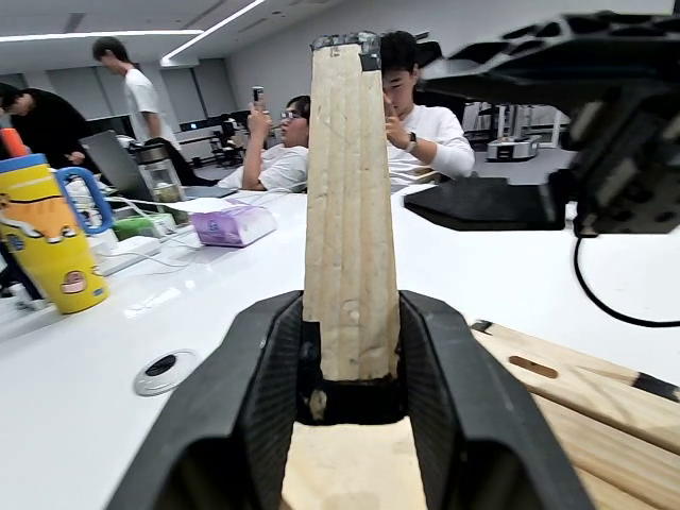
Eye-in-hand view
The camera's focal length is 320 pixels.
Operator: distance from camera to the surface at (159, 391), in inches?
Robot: 11.1 inches.
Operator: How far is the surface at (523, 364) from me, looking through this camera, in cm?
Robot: 22.9 centimetres.
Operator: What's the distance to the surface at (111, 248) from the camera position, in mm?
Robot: 613 millimetres.
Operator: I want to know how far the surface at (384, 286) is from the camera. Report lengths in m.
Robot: 0.094 metres.
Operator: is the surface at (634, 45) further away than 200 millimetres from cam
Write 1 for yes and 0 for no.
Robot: 0
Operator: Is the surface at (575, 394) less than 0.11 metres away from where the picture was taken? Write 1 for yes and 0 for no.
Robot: 0
